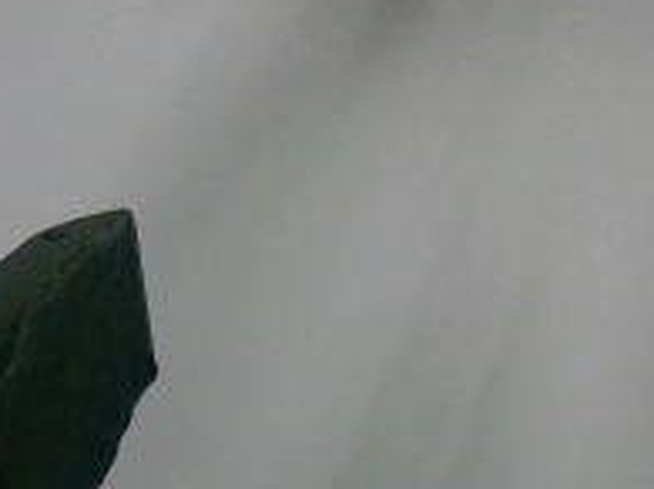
(1) How much larger is the depth of the surface at (196, 21) than that of the surface at (280, 416)?
Solution: 6.7 cm
(2) How much larger is the depth of the surface at (508, 25) than that of the surface at (612, 386)?
Solution: 6.3 cm
(3) How much larger is the depth of the surface at (196, 246) than that of the surface at (591, 447)?
Solution: 3.5 cm
(4) How far is it from the surface at (196, 246) over to the surface at (612, 386)?
Solution: 13.3 cm
(5) Straight-line distance, the surface at (196, 21) to the surface at (591, 447)?
Solution: 19.9 cm
